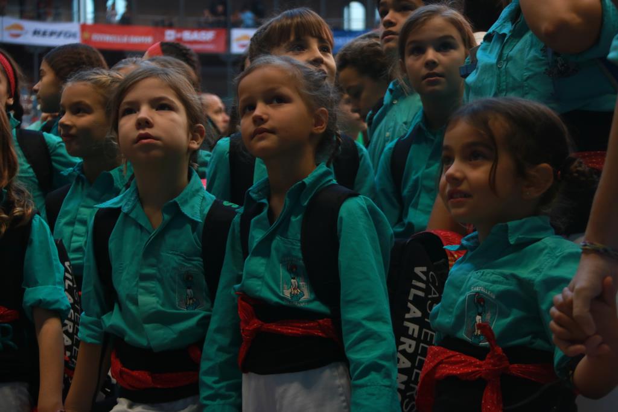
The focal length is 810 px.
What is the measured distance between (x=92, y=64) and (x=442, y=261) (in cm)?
285

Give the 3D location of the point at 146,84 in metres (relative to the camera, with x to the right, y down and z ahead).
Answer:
(-0.53, -0.40, 2.65)

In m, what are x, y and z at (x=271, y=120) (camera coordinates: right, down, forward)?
(-0.11, -0.25, 2.35)

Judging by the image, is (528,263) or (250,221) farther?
(250,221)

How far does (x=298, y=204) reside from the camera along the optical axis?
2.27m

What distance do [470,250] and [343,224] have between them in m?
0.34

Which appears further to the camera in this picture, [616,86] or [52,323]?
[52,323]

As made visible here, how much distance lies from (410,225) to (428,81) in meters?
0.58

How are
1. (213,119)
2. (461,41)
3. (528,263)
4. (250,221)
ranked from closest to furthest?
(528,263), (250,221), (461,41), (213,119)

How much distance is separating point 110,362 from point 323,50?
160 cm

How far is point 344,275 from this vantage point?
6.97 ft

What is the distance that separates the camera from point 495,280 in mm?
1877

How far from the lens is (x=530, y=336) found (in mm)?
1828

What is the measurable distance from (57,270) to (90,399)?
1.43ft

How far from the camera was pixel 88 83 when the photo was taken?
140 inches

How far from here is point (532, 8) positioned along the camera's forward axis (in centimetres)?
213

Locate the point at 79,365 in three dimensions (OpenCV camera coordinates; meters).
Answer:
(-0.73, 0.51, 2.55)

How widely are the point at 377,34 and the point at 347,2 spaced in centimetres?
2594

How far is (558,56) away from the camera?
2215 millimetres

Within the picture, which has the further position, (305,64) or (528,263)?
(305,64)

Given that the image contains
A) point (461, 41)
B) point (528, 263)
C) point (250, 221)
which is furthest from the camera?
point (461, 41)

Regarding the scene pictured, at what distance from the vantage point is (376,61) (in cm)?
431

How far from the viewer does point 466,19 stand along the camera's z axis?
3311 millimetres
